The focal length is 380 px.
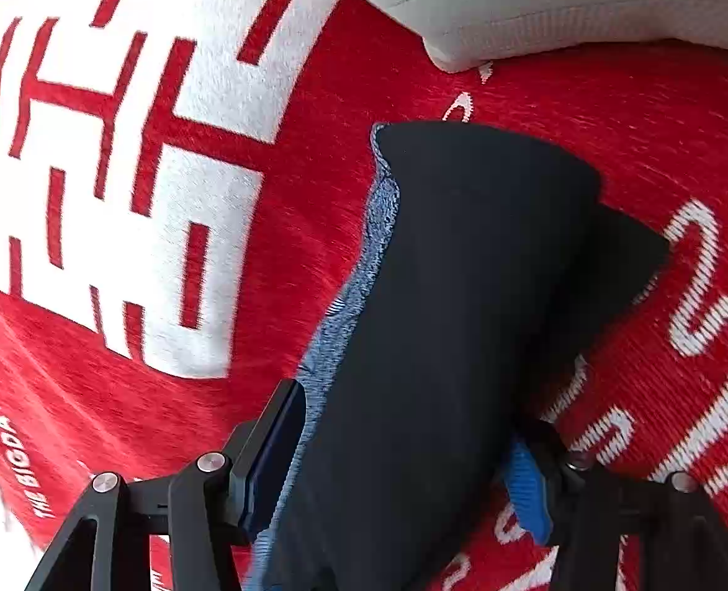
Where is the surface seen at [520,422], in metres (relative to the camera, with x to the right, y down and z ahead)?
(0.043, 0.036, 0.096)

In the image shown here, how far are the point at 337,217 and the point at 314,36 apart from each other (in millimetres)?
122

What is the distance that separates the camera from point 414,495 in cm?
11.8

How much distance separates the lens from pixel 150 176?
217mm

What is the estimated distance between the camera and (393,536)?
122 millimetres

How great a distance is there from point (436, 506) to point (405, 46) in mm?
242

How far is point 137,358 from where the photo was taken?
28.1cm

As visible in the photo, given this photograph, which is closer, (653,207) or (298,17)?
(653,207)

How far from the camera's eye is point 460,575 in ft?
0.369

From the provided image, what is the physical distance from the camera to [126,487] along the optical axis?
6.9cm

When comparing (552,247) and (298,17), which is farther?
(298,17)

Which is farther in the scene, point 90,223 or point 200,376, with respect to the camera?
point 200,376

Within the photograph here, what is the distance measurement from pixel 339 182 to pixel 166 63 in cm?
14.4

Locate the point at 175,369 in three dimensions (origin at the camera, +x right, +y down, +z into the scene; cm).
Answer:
(-16.1, 6.3, 29.2)

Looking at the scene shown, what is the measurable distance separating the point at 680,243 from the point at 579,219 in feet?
0.095

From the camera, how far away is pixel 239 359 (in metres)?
0.303

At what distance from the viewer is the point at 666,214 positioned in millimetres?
75

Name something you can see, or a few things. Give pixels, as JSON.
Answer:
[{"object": "pants", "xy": [451, 314]}]
